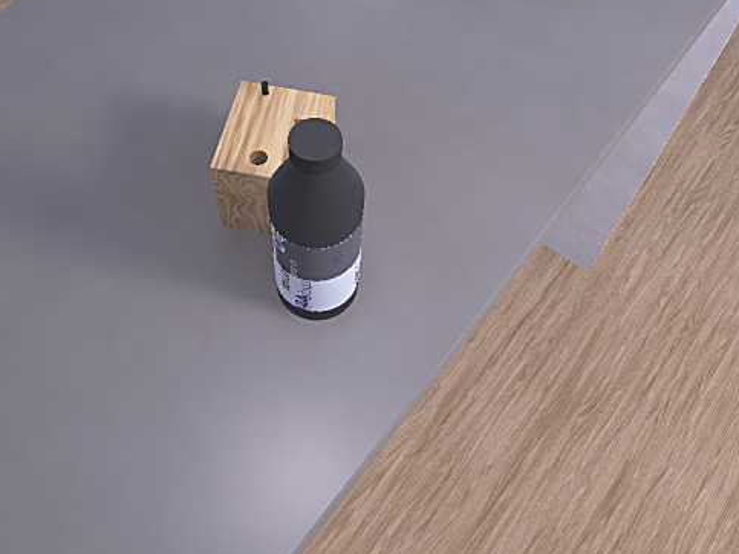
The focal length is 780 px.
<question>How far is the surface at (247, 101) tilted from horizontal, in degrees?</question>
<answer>about 0 deg</answer>
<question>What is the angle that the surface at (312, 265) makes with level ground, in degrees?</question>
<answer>about 90 deg</answer>
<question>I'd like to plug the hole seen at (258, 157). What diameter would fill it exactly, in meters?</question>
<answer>about 0.013 m</answer>
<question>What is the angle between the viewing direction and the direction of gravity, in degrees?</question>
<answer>about 28 deg</answer>
